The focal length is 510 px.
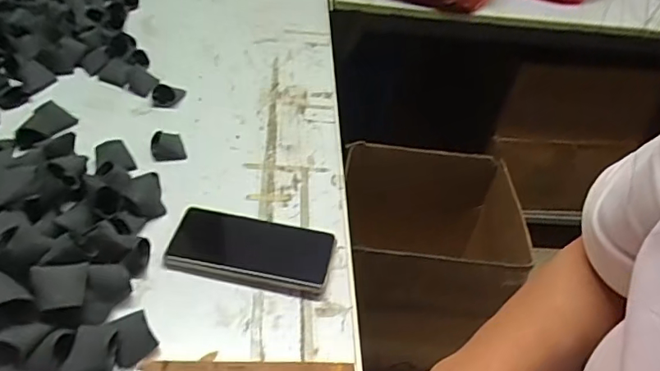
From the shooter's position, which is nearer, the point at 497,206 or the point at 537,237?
the point at 497,206

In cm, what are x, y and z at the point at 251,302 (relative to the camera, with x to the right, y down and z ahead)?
(-7.5, 11.2, 49.2)

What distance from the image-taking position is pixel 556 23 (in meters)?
1.10

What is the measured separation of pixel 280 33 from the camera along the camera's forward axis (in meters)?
0.87

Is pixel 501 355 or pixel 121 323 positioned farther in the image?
pixel 121 323

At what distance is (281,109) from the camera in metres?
0.73

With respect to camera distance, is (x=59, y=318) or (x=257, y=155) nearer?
(x=59, y=318)

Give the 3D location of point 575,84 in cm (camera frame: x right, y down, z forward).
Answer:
(57.7, -23.8, 120.8)

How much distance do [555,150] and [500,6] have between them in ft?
1.51

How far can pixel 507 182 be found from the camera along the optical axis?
128.2cm

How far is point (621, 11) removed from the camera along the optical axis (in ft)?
3.50

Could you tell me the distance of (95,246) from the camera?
473 millimetres

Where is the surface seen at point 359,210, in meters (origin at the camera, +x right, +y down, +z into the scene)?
(0.070, 0.060, 1.236)

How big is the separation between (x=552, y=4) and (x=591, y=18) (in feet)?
0.28

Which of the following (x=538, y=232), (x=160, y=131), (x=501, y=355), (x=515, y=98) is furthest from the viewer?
(x=538, y=232)

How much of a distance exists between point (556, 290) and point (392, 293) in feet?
2.33

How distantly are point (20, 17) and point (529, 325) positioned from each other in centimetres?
80.4

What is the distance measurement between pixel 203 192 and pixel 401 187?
71.2 cm

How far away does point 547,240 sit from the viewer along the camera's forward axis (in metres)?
1.51

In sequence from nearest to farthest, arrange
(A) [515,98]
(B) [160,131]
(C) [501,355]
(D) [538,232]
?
(C) [501,355], (B) [160,131], (A) [515,98], (D) [538,232]

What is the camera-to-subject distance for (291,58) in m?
0.83

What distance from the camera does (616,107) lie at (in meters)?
1.29

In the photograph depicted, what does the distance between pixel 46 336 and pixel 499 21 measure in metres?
0.99
